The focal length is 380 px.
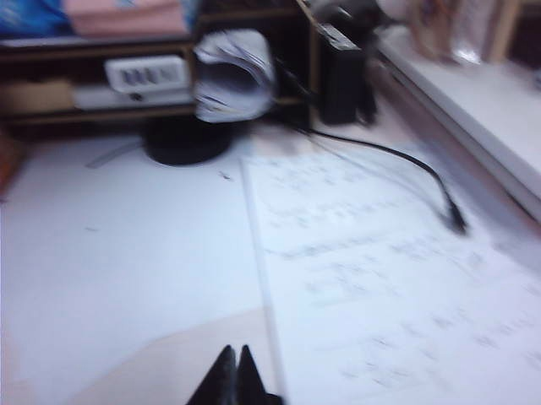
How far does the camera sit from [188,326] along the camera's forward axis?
244mm

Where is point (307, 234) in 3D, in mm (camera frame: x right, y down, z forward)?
(26, 27, 311)

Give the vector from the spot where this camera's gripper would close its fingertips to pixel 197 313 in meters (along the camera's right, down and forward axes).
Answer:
(-0.042, 0.037, 0.157)

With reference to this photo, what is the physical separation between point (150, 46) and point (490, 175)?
0.351 m

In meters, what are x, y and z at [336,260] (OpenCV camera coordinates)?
(0.045, 0.044, 0.287)

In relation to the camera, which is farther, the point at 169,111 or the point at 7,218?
the point at 169,111

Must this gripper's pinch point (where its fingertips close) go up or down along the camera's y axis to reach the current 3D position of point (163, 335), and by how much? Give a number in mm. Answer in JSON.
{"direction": "down", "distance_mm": 46}

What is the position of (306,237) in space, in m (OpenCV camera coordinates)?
(0.025, 0.029, 0.308)

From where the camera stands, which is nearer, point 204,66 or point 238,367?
point 238,367

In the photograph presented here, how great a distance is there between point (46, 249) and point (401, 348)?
27.3 centimetres

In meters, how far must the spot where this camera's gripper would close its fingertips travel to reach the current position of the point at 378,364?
0.153

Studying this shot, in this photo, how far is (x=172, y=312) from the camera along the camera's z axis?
0.254 m

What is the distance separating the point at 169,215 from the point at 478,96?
0.320 meters

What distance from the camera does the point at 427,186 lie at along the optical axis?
359 mm

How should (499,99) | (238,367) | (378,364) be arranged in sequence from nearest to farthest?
(238,367)
(378,364)
(499,99)

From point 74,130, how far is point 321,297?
387 mm

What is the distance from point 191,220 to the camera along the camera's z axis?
13.00 inches

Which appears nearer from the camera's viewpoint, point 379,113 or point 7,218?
point 7,218

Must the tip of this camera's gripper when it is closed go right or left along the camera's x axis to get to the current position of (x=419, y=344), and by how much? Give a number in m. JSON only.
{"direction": "right", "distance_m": 0.095}

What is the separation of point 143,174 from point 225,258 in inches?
6.15

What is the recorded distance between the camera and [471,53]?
44.0cm

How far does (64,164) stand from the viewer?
413mm

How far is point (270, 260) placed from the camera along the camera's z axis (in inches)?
11.38

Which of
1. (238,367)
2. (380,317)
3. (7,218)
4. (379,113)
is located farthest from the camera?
(379,113)

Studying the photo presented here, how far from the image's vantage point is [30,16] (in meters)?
0.362

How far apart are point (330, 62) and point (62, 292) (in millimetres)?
346

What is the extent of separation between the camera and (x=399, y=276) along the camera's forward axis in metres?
0.273
